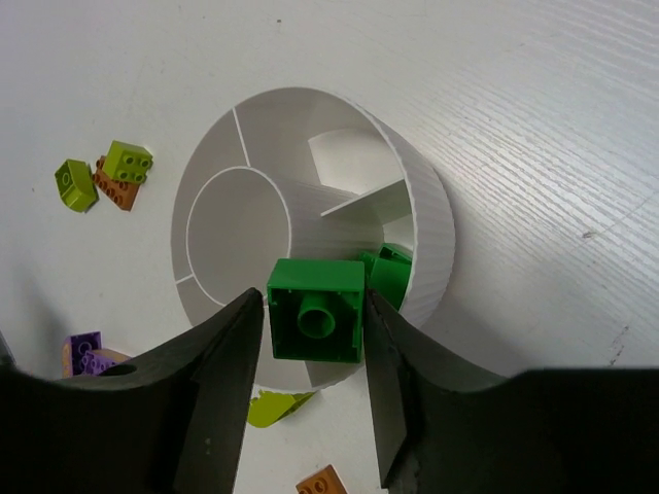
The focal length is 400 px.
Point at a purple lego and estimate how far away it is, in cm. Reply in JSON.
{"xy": [78, 344], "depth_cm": 41.6}
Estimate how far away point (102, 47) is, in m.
0.436
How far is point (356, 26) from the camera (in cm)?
27.8
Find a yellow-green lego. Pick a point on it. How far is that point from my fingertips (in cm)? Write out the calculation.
Where the fingertips would meet: at (312, 298), depth ≈ 14.9 cm
Yellow-green lego: at (129, 162), depth ≈ 37.5 cm
Ahead = object depth − fingertip depth = 37.5 − 14.9 = 22.6 cm
Right of the fingertips ≈ -18.1 cm
Down from the fingertips ≈ -10.2 cm
Straight-line distance = √(ahead² + right² + down²) = √(22.6² + (-18.1)² + (-10.2)²) = 30.7 cm
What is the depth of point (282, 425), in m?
0.309
